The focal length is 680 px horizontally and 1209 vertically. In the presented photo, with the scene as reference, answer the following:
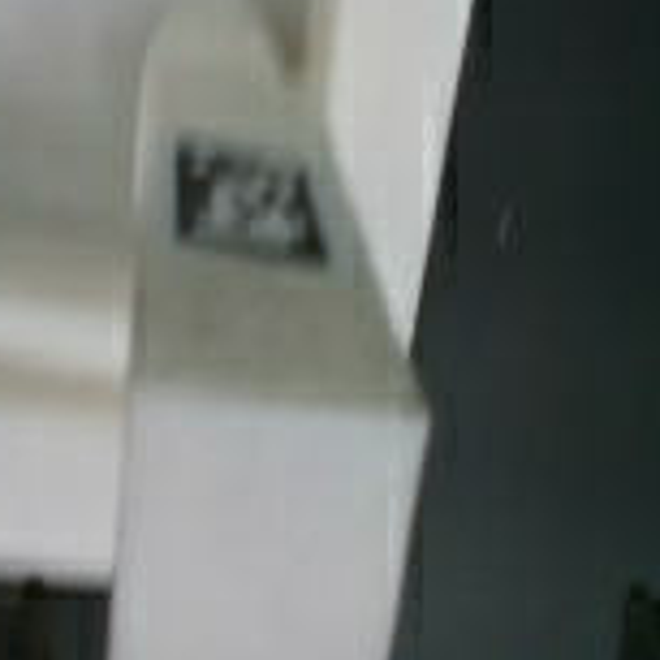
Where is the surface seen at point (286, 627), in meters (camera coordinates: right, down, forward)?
(-0.005, 0.018, 0.075)

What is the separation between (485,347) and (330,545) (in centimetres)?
12.6

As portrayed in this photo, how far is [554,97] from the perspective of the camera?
0.583ft

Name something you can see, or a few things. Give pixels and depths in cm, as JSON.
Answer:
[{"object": "leg", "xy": [256, 368], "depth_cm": 7.1}]

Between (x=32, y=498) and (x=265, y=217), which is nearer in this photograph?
(x=265, y=217)

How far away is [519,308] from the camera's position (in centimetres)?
19.1

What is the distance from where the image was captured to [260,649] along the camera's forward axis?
75 millimetres

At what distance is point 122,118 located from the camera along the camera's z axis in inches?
5.89

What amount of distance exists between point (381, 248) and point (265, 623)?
0.250ft

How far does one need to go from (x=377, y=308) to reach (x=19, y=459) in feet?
0.289

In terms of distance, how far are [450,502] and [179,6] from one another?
112 millimetres

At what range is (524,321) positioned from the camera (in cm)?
19.3

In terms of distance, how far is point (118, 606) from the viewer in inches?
2.82

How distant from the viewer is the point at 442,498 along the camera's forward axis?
201 mm

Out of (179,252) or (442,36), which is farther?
(442,36)

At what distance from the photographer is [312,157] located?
0.106 metres

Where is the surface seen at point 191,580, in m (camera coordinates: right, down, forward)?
(-0.015, 0.015, 0.072)

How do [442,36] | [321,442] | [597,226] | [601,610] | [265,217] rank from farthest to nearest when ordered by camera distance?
[601,610] → [597,226] → [442,36] → [265,217] → [321,442]
